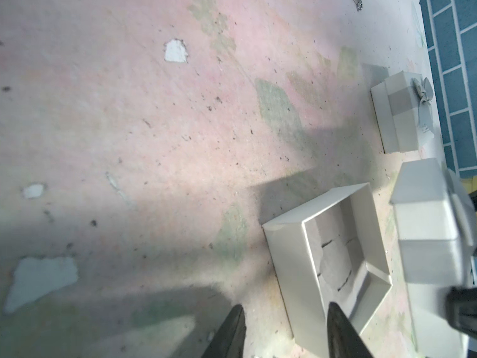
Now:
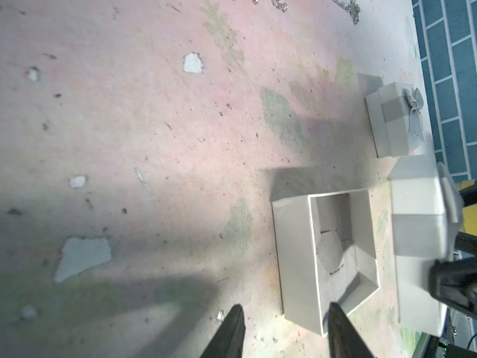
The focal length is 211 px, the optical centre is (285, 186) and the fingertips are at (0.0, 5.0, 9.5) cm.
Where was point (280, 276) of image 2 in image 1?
[280, 287]
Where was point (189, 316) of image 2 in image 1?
[174, 340]
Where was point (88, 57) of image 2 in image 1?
[45, 43]
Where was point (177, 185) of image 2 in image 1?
[158, 191]
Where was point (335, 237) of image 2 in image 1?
[339, 245]
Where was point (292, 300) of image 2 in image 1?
[294, 316]
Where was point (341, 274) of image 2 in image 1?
[350, 283]
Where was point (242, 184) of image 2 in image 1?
[235, 187]
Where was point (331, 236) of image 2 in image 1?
[334, 247]
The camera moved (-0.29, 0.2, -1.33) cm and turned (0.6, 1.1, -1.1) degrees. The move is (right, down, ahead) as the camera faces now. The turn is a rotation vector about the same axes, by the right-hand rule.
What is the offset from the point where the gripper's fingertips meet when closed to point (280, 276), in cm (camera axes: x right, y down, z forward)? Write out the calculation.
Match in image 1: (280, 287)
Lens distortion: small
With the camera's turn undone = (280, 287) rotated by (-0.6, -1.1, 1.1) degrees = (274, 290)
Shift in y = 290 − 276 = 14 px
Pixels from centre = 290 − 186 = 104 px
Depth = (focal length × move down − pixels from centre × move ahead) ÷ shift = (211 × 0.2 − 104 × (-1.33)) ÷ 14 = (42.2 − (-138.32)) ÷ 14 = 180.52 ÷ 14 = 12.9 cm
Right of the camera ≈ -0.3 cm
Down from the camera ≈ 5.1 cm
Offset = (right, down, depth) − fingertips = (-0.3, 5.1, 12.9) − (0.0, 5.0, 9.5) = (-0.3, 0.1, 3.4) cm
Between the fingers? no
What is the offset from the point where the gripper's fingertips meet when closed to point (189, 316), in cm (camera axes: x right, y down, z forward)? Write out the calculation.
Match in image 1: (174, 340)
Lens distortion: small
With the camera's turn undone = (174, 340) rotated by (-0.6, -1.1, 1.1) degrees = (165, 343)
Shift in y = 343 − 316 = 27 px
Pixels from centre = 343 − 186 = 157 px
Depth = (focal length × move down − pixels from centre × move ahead) ÷ shift = (211 × 0.2 − 157 × (-1.33)) ÷ 27 = (42.2 − (-208.81)) ÷ 27 = 251.01 ÷ 27 = 9.3 cm
Right of the camera ≈ -4.2 cm
Down from the camera ≈ 5.3 cm
Offset = (right, down, depth) − fingertips = (-4.2, 5.3, 9.3) − (0.0, 5.0, 9.5) = (-4.2, 0.3, -0.2) cm
Between the fingers? maybe
